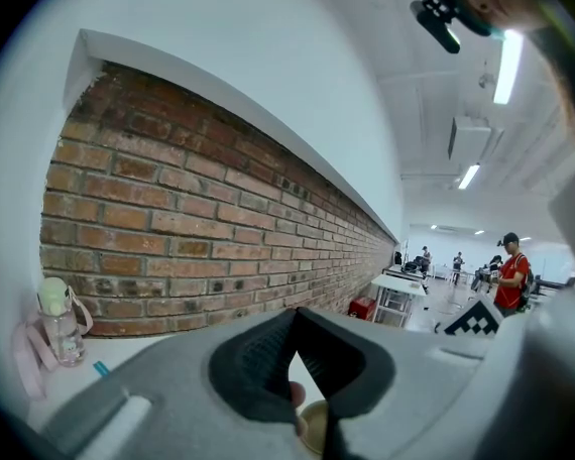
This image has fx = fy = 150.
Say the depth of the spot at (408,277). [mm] 2219 mm.
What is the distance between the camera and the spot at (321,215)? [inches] 33 in.
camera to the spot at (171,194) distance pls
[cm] 34 cm.
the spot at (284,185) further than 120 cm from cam Nope.
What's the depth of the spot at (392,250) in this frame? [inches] 142 in.
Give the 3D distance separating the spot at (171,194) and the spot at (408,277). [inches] 128 in.
